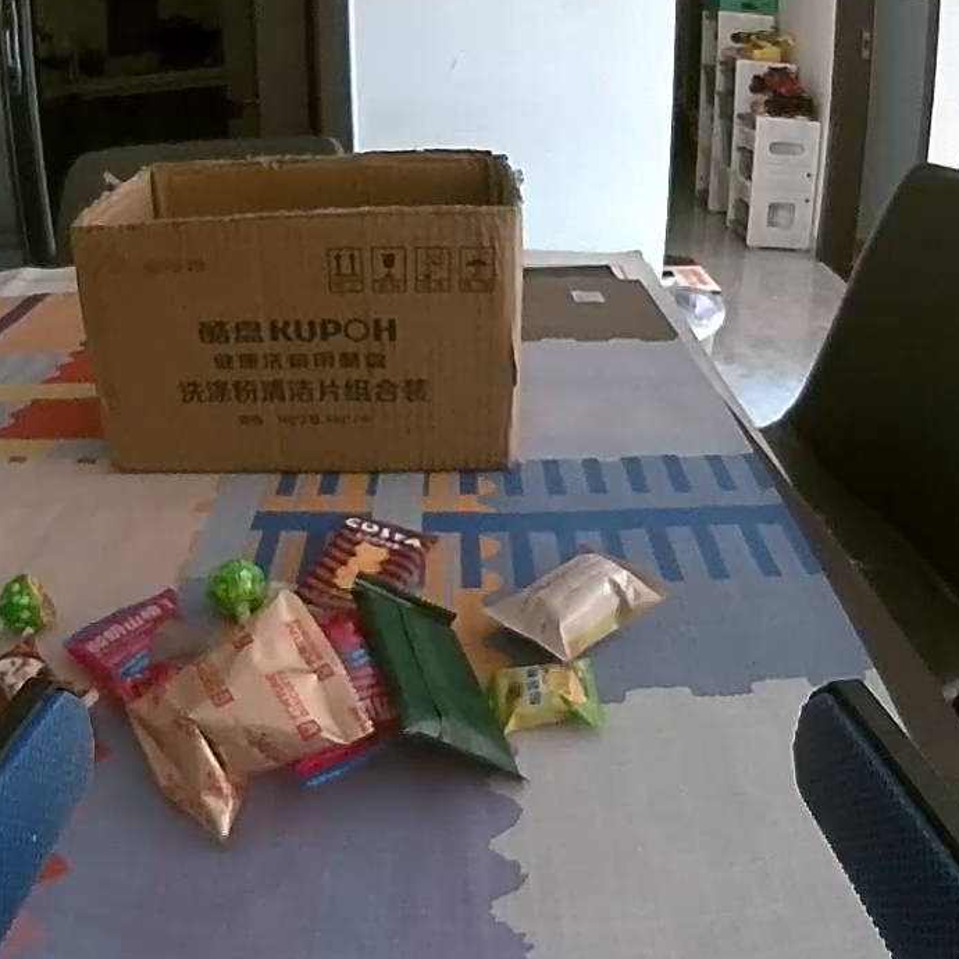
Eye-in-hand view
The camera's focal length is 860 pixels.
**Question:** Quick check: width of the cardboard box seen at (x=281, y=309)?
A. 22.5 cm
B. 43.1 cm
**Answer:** A. 22.5 cm

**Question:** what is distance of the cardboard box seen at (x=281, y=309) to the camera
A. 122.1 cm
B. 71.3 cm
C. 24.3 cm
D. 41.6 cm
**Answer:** D. 41.6 cm

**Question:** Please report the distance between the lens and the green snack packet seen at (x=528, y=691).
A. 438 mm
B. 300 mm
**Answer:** B. 300 mm

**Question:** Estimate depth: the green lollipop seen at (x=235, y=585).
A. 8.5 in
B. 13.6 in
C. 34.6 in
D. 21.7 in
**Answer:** B. 13.6 in

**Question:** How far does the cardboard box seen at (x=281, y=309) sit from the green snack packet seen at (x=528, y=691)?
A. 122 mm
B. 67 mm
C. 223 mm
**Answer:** C. 223 mm

